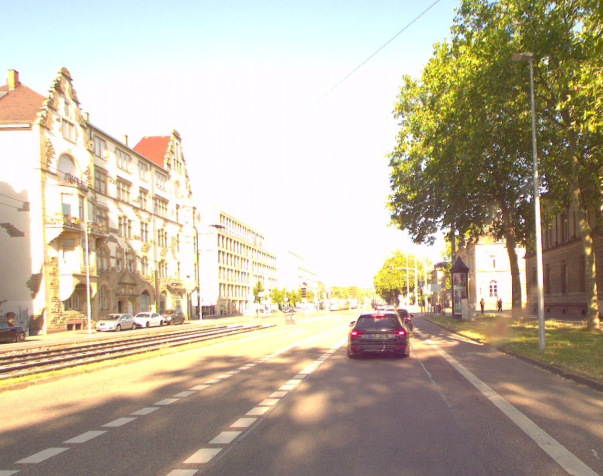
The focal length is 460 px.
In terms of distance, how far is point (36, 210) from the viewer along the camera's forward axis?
4027 cm

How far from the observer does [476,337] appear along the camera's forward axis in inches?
732

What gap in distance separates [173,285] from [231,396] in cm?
5524

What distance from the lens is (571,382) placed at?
26.1ft

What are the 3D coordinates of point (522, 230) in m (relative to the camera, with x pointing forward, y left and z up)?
(28.11, -14.20, 0.57)

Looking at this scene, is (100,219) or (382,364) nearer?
(382,364)

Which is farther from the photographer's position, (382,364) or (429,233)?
(429,233)

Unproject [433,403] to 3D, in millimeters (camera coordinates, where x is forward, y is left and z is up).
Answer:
(6759, -2085, -2550)

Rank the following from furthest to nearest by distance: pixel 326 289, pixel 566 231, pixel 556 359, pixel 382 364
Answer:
1. pixel 326 289
2. pixel 566 231
3. pixel 382 364
4. pixel 556 359

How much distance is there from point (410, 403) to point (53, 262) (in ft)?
131

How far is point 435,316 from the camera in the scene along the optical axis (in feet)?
138

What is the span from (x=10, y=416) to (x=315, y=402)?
14.2ft

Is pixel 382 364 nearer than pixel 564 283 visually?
Yes

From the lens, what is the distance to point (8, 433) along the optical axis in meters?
6.25

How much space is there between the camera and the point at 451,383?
839 centimetres

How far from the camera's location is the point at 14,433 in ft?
20.6

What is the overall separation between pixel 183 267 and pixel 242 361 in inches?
2080

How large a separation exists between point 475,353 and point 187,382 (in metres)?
8.62

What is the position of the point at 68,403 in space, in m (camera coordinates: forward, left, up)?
(8.03, 3.71, -2.71)

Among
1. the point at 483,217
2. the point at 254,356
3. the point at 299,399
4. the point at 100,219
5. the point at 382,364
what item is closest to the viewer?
the point at 299,399

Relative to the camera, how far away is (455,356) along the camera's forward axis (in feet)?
42.6

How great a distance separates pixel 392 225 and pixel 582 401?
21607 millimetres

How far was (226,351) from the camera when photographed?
652 inches
